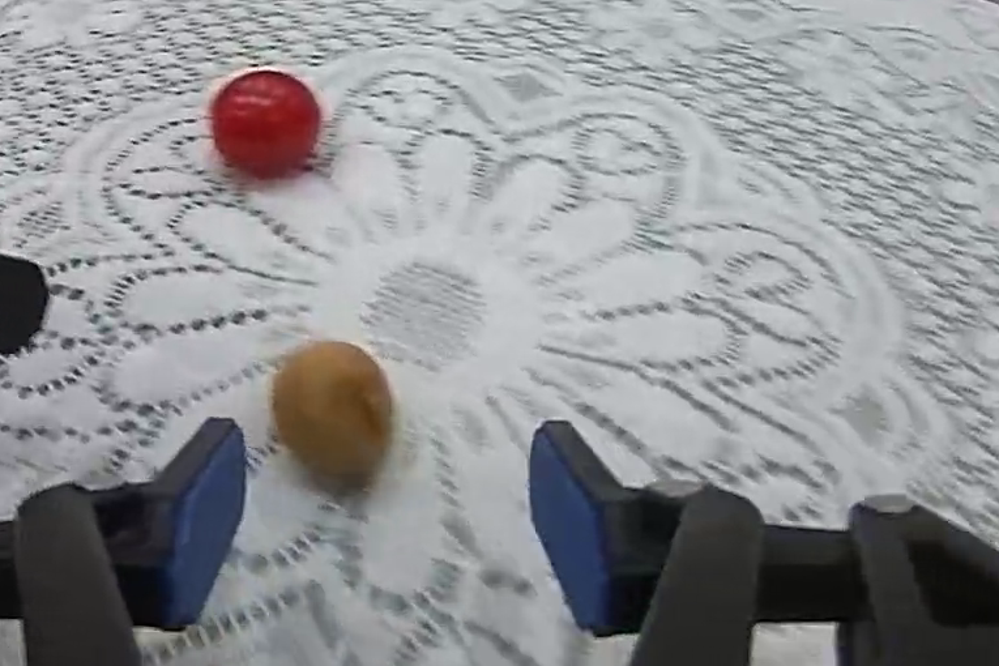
Starting at the middle of the photo, does the path to the red fruit near x=263, y=116 head towards or away from the right border? Away from
If the centre marker had to be moved to sit on the red fruit near x=263, y=116, should the marker go right or left? Left
